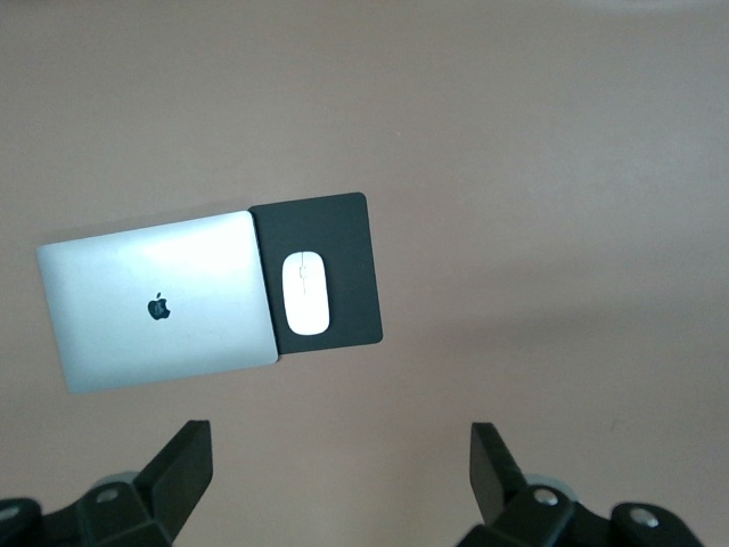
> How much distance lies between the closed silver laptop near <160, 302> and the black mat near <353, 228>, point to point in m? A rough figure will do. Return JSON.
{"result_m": 0.28}
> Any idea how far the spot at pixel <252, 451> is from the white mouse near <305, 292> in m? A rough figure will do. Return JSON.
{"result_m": 0.25}
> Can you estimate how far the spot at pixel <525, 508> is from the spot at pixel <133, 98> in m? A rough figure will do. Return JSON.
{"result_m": 0.67}
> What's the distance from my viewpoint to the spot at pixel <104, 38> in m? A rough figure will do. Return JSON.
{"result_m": 0.58}
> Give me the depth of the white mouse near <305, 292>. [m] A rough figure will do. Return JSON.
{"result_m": 0.59}
